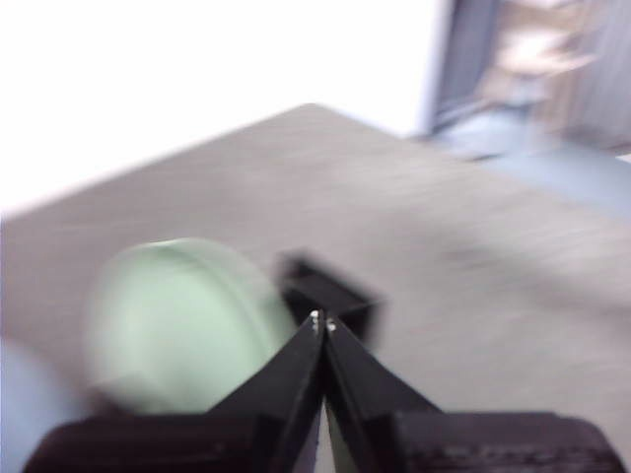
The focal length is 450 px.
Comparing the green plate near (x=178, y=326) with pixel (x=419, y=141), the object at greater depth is pixel (x=419, y=141).
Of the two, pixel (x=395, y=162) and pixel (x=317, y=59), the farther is pixel (x=317, y=59).
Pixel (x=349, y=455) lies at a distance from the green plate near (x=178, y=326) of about 31 cm.
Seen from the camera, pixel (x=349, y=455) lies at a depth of 9 cm.
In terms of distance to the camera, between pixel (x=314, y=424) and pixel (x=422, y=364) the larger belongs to pixel (x=422, y=364).
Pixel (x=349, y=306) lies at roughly 46 cm from the camera.
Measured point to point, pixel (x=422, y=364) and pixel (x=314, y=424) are 41 cm apart.
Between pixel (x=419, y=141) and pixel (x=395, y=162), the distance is 12 cm.
